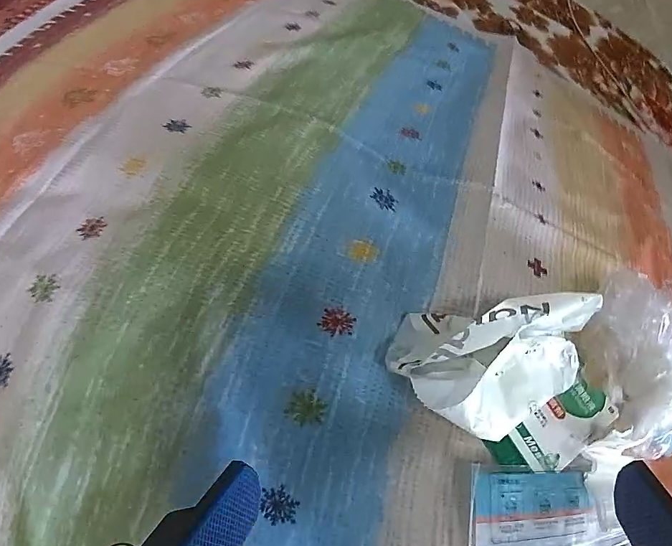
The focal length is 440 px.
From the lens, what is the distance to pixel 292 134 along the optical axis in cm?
36.9

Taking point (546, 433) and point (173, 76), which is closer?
point (546, 433)

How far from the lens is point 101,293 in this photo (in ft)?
0.828

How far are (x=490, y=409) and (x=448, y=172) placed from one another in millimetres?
249

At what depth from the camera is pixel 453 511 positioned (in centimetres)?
21.7

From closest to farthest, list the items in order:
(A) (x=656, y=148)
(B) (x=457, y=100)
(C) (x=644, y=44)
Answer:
(B) (x=457, y=100) < (A) (x=656, y=148) < (C) (x=644, y=44)

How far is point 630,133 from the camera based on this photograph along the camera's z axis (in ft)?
2.018

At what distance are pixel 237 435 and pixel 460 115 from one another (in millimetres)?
399

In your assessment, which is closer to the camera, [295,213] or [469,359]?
[469,359]

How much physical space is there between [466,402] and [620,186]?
1.457 ft

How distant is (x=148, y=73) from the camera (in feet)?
1.280

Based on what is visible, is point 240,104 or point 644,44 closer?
point 240,104

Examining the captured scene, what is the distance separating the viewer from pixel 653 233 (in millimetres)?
429

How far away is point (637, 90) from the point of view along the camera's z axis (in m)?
0.714

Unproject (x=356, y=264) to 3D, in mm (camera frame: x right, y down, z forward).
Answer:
(14, -6, 305)

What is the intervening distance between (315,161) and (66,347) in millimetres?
232

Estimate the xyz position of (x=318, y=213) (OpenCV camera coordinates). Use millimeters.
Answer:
(-14, -44, 325)

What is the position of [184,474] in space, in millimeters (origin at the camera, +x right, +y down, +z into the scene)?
(-84, 99, 203)

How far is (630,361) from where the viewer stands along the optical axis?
269mm

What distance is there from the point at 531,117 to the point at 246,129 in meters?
0.356

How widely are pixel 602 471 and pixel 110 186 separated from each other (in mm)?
396

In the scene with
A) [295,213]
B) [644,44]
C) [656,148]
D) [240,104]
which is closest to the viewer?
[295,213]

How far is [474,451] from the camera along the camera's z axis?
24.2 cm
